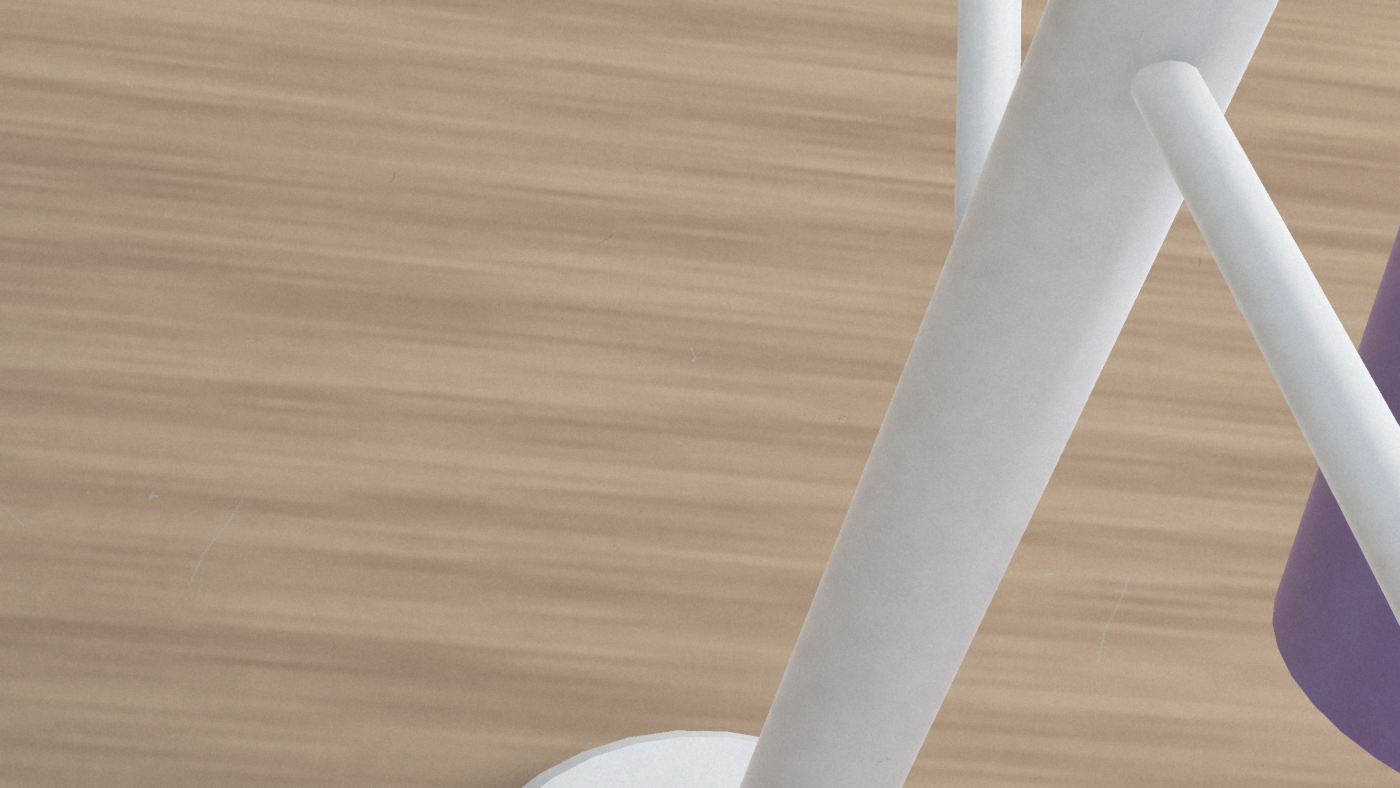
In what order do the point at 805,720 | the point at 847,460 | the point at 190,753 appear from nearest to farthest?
1. the point at 805,720
2. the point at 190,753
3. the point at 847,460

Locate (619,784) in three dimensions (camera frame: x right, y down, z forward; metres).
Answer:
(-0.014, 0.068, 0.523)

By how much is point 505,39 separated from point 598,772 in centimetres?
18.6

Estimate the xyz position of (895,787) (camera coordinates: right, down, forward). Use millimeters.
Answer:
(28, 57, 433)

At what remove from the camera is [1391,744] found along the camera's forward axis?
0.391 m

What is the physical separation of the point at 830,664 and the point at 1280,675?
7.77 inches

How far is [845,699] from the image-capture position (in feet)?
1.345

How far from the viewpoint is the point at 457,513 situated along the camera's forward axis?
56.7 centimetres

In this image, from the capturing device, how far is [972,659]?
22.40 inches

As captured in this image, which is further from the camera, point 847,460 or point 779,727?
point 847,460

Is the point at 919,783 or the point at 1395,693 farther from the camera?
the point at 919,783

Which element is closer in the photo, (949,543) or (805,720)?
(949,543)

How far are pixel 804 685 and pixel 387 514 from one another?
166 mm

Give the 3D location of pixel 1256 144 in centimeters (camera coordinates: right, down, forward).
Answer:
(12.3, -5.5, 66.5)

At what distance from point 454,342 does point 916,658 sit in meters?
0.212

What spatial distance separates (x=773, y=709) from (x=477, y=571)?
139mm

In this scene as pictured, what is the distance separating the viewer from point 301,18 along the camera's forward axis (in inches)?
25.01

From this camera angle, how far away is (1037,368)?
0.348 m

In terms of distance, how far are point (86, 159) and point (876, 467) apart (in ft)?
0.890

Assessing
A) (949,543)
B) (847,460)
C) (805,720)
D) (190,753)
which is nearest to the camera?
(949,543)

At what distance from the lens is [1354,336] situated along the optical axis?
636 millimetres

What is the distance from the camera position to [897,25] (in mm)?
666

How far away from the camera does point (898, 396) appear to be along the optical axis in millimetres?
371
